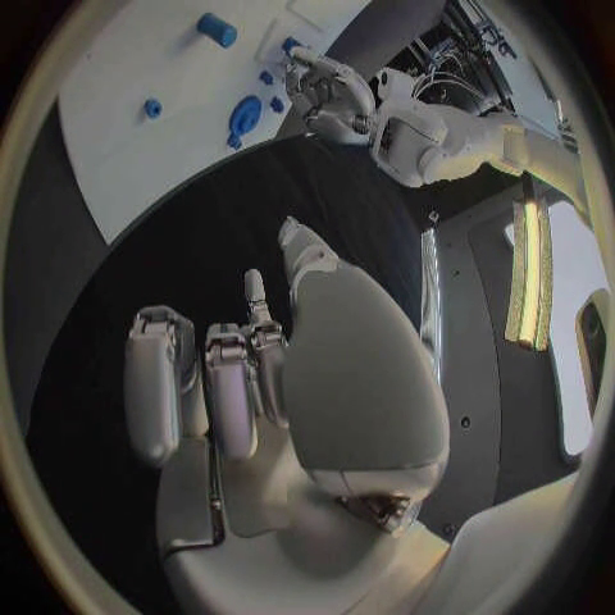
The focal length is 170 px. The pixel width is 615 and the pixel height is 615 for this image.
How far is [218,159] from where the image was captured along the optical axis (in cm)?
25.1

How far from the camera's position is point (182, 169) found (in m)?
0.19

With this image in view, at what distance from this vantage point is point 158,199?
188 mm

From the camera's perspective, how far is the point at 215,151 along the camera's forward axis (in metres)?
0.23

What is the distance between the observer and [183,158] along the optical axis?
179 millimetres

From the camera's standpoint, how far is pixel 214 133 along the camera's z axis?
19.3cm

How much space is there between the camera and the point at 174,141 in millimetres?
143
